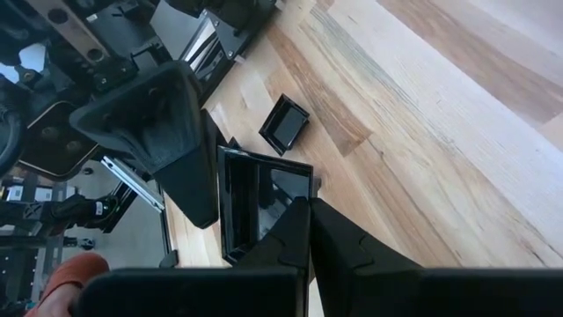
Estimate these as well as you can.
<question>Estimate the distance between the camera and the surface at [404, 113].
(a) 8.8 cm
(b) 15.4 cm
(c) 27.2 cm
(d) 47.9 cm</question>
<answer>(c)</answer>
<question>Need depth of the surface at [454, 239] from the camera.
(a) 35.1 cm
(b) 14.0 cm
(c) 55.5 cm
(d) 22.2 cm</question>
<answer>(d)</answer>
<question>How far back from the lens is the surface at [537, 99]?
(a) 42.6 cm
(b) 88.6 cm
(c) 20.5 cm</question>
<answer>(c)</answer>
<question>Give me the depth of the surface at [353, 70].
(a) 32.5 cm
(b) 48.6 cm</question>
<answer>(a)</answer>
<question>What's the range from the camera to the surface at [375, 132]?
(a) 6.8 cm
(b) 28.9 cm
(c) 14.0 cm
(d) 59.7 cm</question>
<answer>(b)</answer>
